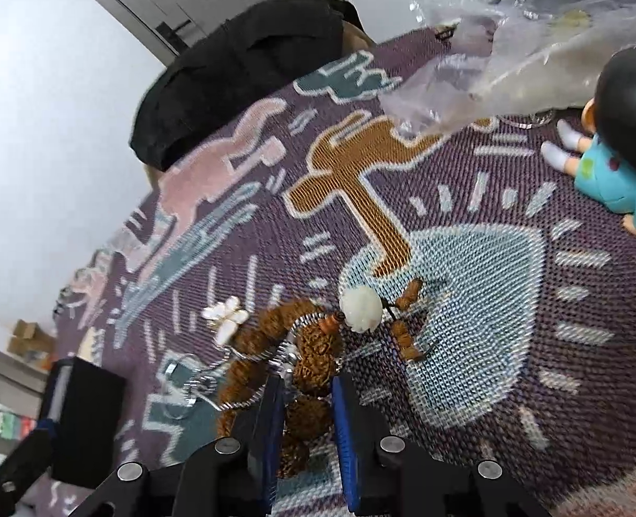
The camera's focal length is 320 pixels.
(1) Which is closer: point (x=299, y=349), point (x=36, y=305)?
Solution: Point (x=299, y=349)
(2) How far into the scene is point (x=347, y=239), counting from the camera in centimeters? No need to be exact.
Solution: 20cm
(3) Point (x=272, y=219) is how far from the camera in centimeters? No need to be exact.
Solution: 26cm
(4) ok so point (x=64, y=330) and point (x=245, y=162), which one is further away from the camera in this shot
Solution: Point (x=64, y=330)
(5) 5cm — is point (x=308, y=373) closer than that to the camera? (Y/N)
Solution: N
